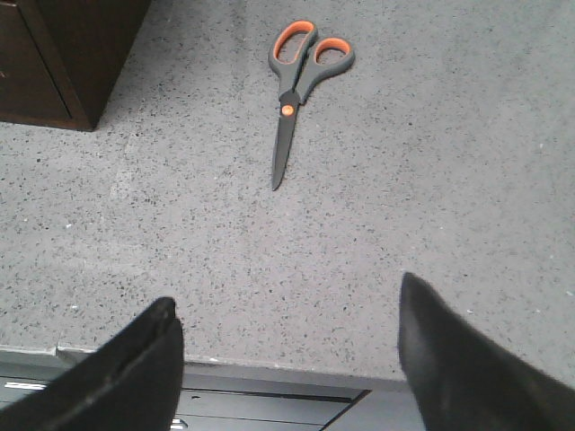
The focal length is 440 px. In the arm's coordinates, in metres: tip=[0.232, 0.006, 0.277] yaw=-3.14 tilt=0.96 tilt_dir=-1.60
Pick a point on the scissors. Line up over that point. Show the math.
Scissors: at (298, 76)
Going straight down, the gripper lands at: (283, 425)
Gap right in the picture ≈ 0.014 m
Gap up in the picture ≈ 0.287 m
Picture right, in the arm's axes = (cos(yaw), sin(yaw)) = (cos(-3.14), sin(-3.14)) = (-1.000, -0.002)
Picture up, in the arm's axes = (-sin(yaw), cos(yaw)) = (0.002, -1.000)
Move = gap right * picture right + gap up * picture up = 0.014 * (-1.000, -0.002) + 0.287 * (0.002, -1.000) = (-0.013, -0.287) m
New position = tip + move = (0.232, 0.006) + (-0.013, -0.287) = (0.219, -0.281) m
Distance to move = sqrt((-0.013)^2 + (-0.287)^2) = 0.287 m
Lined up before moving (within 0.02 m)? 0.287 >= 0.02, so no
